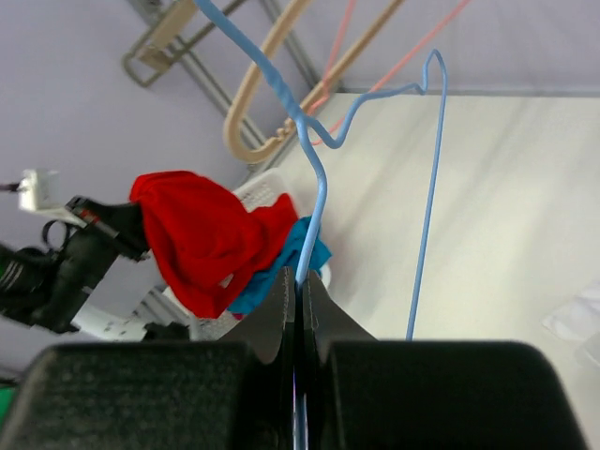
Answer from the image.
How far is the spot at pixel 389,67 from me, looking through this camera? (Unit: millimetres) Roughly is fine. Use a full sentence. The distance from the camera to the spot at pixel 389,67 is 881 mm.
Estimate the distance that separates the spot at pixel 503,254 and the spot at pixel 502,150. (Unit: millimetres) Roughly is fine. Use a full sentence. The straight-line distance between the spot at pixel 503,254 and the spot at pixel 502,150 is 214 mm.
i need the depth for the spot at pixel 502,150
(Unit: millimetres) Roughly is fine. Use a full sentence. From the viewpoint of this photo, the spot at pixel 502,150 is 653 mm away.
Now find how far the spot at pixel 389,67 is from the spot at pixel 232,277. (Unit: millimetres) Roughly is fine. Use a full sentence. The distance from the spot at pixel 232,277 to the spot at pixel 389,67 is 650 mm.
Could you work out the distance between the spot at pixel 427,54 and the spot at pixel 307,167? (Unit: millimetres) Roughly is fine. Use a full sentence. The real-world distance between the spot at pixel 427,54 and the spot at pixel 307,167 is approximately 361 mm.
